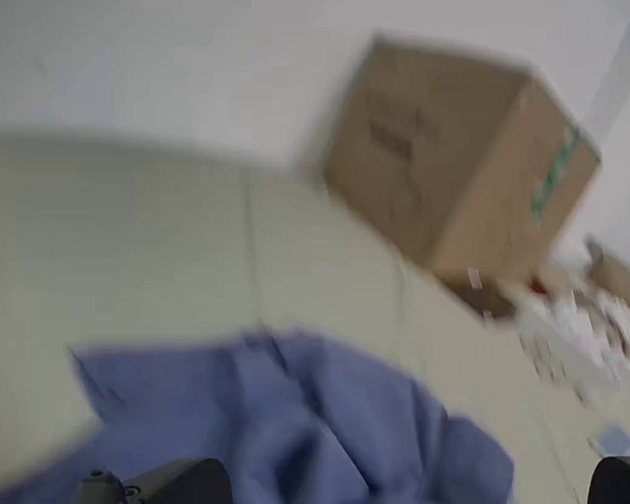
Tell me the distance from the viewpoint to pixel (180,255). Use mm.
Estimated at 505 millimetres.
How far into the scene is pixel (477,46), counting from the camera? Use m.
Somewhere near 1.126 metres.
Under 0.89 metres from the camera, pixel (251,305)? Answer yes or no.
Yes
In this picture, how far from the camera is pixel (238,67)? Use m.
Somewhere near 0.920 metres.
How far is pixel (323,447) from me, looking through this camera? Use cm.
Depth: 23.6 centimetres.
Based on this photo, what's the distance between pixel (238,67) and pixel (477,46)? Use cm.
They're about 89.1 centimetres apart.
